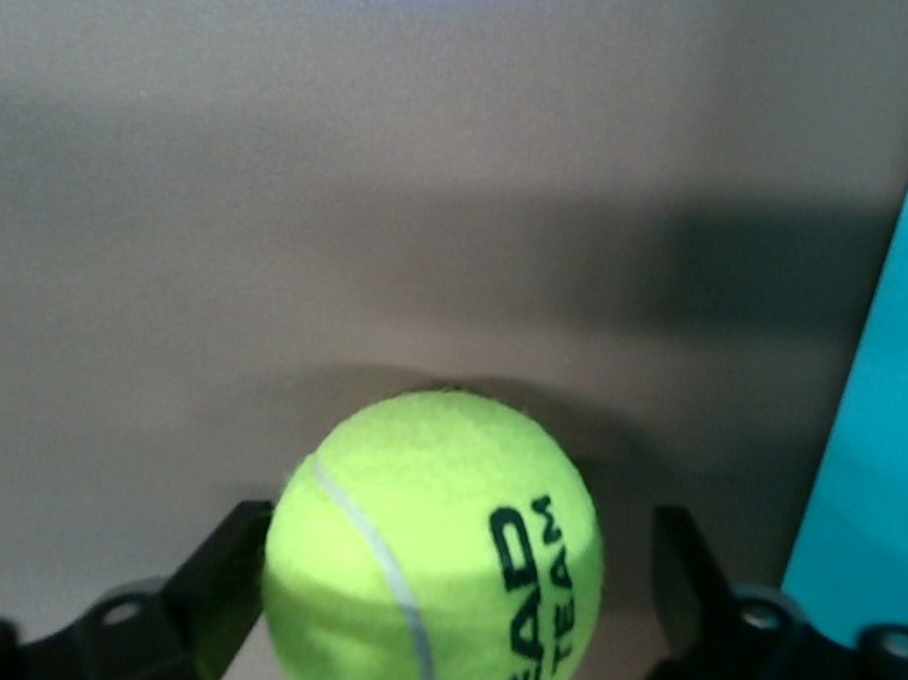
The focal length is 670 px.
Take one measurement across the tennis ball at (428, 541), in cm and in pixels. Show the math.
True size ≈ 6.0 cm
Endpoints: (266, 541), (599, 541)
Size in pixels = 599 - 266 = 333 px
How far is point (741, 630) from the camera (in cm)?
10.1
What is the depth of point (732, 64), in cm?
13.7
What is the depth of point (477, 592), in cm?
10.6
